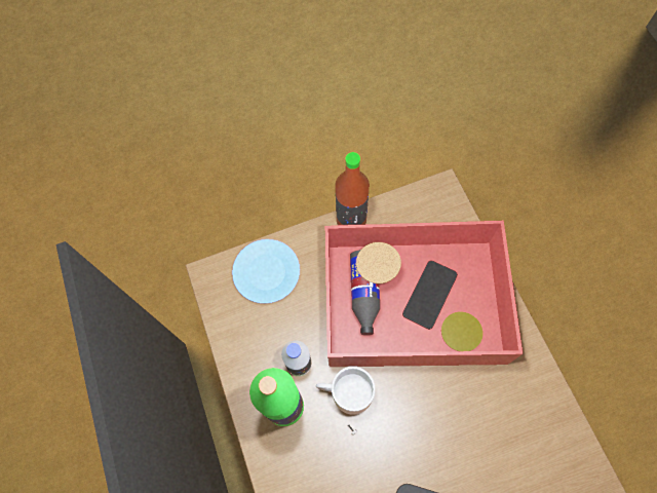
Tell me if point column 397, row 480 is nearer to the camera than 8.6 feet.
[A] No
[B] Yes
B
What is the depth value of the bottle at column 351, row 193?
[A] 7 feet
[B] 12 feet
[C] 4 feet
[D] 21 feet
C
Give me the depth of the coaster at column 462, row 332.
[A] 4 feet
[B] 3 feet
A
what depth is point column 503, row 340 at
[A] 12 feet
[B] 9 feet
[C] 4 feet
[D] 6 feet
C
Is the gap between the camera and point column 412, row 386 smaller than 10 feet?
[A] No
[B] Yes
B
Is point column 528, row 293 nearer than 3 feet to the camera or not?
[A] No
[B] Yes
A
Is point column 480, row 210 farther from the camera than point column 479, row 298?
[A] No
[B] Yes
B
